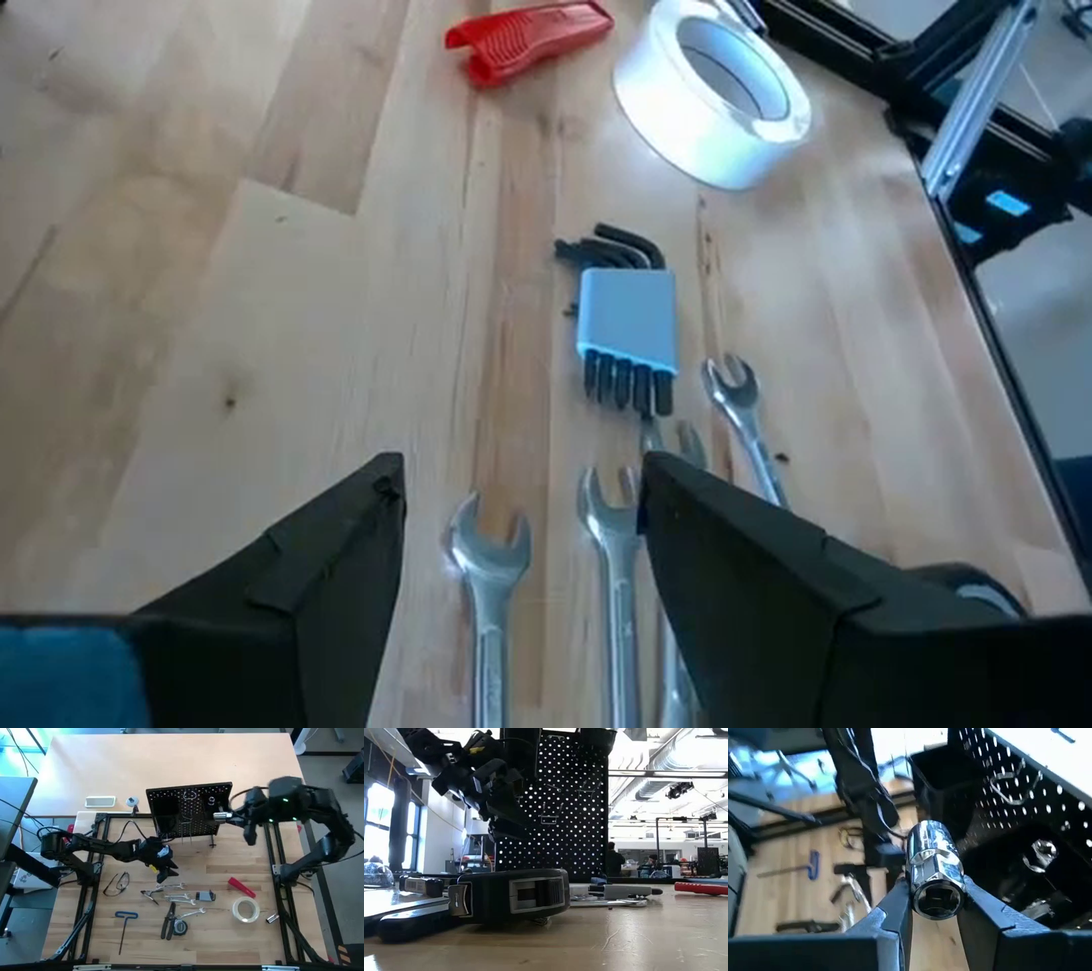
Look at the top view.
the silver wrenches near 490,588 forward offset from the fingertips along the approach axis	0.071 m
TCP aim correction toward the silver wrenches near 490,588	0.005 m left / 0.078 m down
